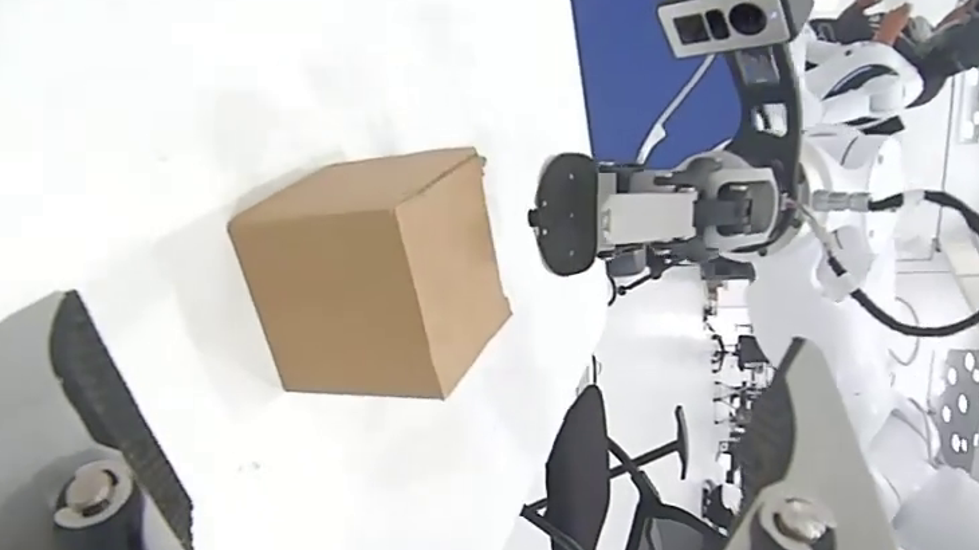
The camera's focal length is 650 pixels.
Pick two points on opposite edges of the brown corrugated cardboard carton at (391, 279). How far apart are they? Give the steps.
Actual span: about 10.6 cm
Edge pixels: (255, 306), (495, 260)
Span in pixels = sqrt((495 - 255)^2 + (306 - 260)^2) = 244 px
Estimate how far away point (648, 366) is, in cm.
397.6
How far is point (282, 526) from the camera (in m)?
0.289
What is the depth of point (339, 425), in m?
0.329
